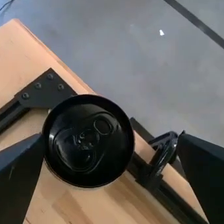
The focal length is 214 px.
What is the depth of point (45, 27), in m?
1.391
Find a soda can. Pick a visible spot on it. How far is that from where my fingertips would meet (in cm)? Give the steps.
Where the fingertips would meet: at (114, 144), depth ~ 11.0 cm
Soda can: at (88, 140), depth ~ 12.1 cm
Forward = object depth - fingertip depth = 12.1 - 11.0 = 1.1 cm
Right of the fingertips ~ -1.4 cm
Down from the fingertips ~ 0.0 cm
Distance = sqrt(forward**2 + right**2 + down**2) = sqrt(1.1**2 + (-1.4)**2 + 0.0**2) = 1.8 cm
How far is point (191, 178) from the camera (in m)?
0.095
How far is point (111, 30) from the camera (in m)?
1.452
